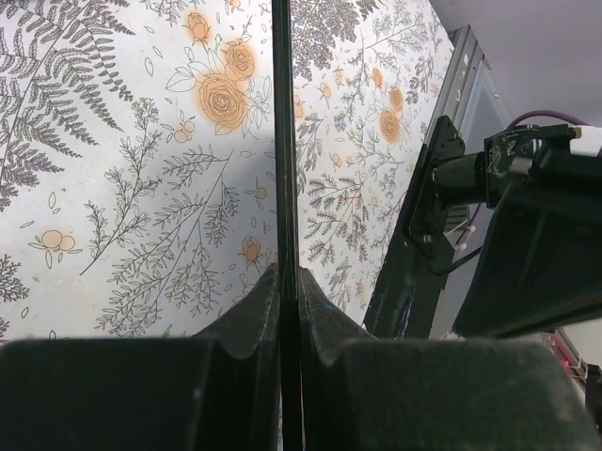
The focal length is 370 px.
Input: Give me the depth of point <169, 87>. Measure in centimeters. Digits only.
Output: 25.5
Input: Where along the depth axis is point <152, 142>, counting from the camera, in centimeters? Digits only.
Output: 24.5
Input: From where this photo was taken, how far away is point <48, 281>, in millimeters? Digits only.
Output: 202
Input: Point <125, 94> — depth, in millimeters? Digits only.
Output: 235
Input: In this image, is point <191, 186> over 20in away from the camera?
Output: no
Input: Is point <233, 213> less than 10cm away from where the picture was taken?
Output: no
